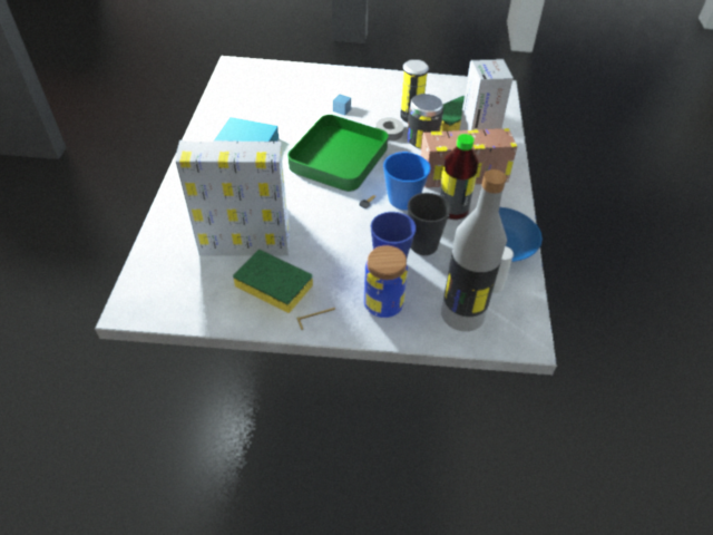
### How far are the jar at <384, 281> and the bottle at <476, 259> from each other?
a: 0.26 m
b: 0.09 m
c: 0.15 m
c: 0.15 m

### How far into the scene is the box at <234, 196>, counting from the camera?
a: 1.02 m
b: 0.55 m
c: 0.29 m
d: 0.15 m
a: 1.02 m

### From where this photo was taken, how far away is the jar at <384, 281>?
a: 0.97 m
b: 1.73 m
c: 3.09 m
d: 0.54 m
a: 0.97 m

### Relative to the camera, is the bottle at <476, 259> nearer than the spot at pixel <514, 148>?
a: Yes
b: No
a: Yes

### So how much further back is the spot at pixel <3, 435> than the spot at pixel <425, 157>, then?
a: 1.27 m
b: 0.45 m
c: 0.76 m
b: 0.45 m

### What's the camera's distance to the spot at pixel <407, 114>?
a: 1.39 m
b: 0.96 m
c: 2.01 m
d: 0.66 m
a: 1.39 m

